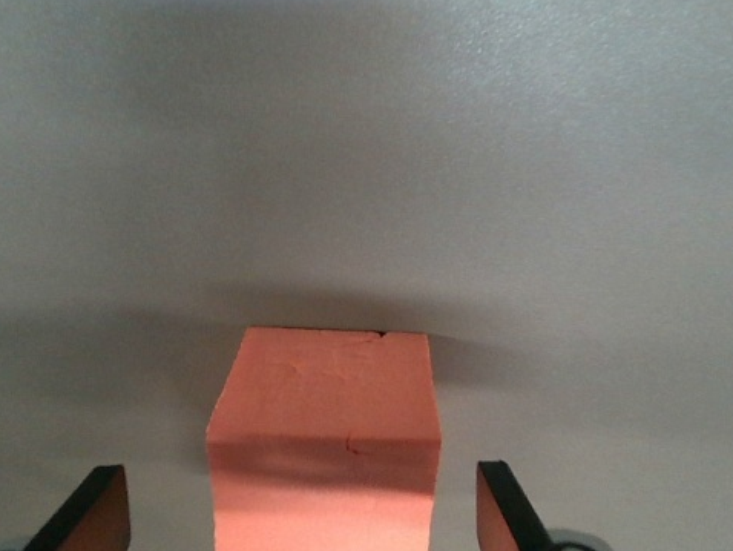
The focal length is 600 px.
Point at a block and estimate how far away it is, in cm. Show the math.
Position in the image: (324, 433)
Edge pixels: (209, 462), (436, 472)
Size in pixels = √((436 − 209)² + (472 − 462)²) = 227 px
Actual size ≈ 5.8 cm
Depth = focal length × actual size ÷ size in pixels = 600 × 5.8 ÷ 227 = 15.3 cm
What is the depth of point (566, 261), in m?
0.192
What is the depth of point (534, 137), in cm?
17.9
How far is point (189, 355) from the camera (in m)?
0.211
